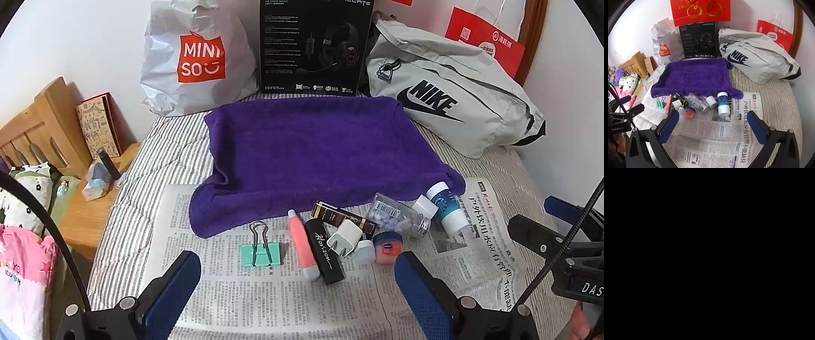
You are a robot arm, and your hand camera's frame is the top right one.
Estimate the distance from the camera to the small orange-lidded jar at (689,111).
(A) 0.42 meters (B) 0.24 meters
B

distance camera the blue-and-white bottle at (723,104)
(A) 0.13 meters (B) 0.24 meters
B

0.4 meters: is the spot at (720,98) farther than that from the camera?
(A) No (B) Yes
A

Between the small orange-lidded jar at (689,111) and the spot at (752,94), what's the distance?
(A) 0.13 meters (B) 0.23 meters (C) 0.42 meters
B

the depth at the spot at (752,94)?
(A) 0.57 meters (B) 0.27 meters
B

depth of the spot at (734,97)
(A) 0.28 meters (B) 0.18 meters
A

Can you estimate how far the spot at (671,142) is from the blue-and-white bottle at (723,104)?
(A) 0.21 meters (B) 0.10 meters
A

